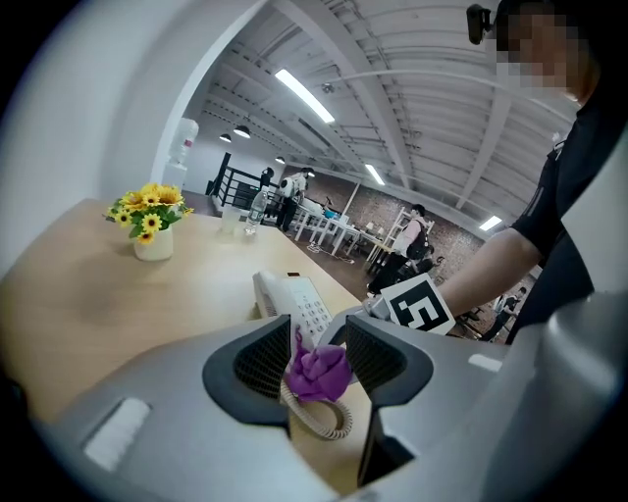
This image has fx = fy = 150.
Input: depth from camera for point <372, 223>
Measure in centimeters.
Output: 500.1 centimeters
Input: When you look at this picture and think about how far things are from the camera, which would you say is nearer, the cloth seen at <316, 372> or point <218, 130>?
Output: the cloth seen at <316, 372>
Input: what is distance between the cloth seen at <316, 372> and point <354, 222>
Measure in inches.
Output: 213.6 inches
